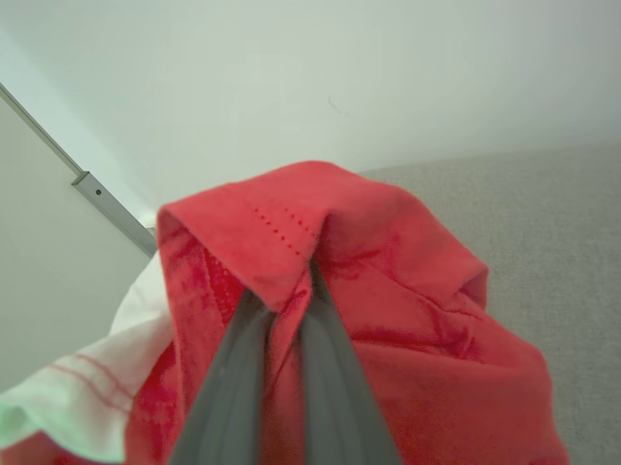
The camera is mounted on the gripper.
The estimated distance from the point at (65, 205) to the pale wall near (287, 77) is 546 millimeters.
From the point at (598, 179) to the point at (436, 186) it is 123 millimeters.
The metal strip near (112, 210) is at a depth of 757 millimeters.
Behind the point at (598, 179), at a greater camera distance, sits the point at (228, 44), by 200 millimeters.
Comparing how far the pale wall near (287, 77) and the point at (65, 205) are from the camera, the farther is the point at (65, 205).
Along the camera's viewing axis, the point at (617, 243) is 226 millimeters out.
